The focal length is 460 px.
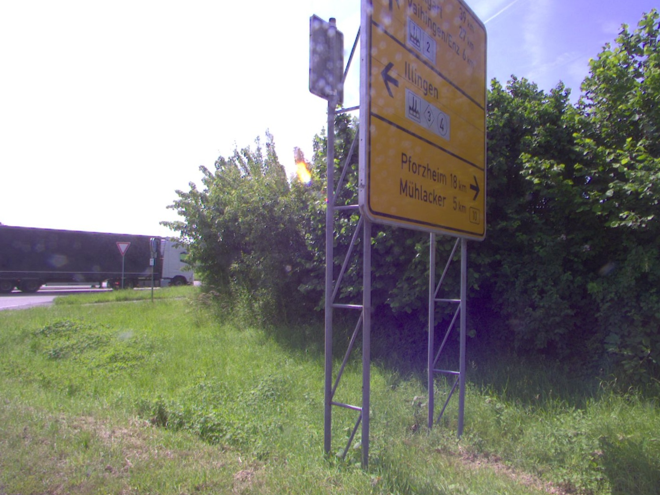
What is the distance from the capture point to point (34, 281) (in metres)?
30.1

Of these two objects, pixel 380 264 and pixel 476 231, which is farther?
pixel 380 264

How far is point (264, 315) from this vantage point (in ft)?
37.5

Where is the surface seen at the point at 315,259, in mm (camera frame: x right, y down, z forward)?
(-286, 249, 9451)

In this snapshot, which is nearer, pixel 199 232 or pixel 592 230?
pixel 592 230

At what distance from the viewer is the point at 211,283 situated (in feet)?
50.7

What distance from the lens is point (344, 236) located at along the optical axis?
8344mm

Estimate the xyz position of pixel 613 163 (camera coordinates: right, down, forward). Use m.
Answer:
(4.30, -1.23, 6.75)

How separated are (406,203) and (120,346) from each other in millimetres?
7392

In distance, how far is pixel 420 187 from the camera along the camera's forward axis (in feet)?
14.1

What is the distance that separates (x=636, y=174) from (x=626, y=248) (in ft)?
5.60

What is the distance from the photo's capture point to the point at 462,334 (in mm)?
7846

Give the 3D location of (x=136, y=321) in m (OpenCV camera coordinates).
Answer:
(-5.51, 2.04, 13.36)

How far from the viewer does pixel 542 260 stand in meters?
7.22

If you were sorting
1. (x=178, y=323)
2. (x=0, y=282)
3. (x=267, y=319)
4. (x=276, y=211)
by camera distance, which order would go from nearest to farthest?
1. (x=276, y=211)
2. (x=267, y=319)
3. (x=178, y=323)
4. (x=0, y=282)

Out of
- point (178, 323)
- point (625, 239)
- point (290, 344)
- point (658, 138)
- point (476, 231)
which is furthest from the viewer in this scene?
point (178, 323)

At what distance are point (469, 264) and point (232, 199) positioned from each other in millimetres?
5302

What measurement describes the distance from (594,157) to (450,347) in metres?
3.70

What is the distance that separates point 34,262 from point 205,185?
806 inches

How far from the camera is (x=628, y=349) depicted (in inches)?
250

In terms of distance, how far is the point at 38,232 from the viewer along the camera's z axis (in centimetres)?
3019

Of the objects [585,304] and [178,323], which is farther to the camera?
[178,323]

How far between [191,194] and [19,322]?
5643 millimetres
